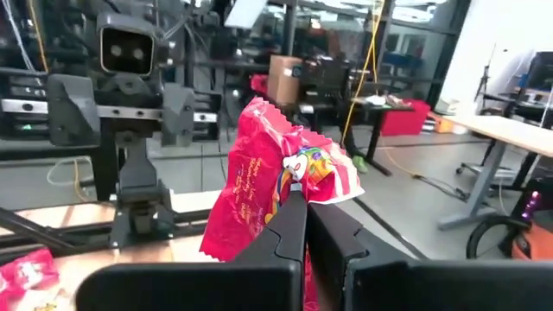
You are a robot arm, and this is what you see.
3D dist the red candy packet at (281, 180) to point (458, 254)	2.41 metres
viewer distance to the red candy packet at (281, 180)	0.11 metres
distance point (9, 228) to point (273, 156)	0.62 metres
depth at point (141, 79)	0.27 metres
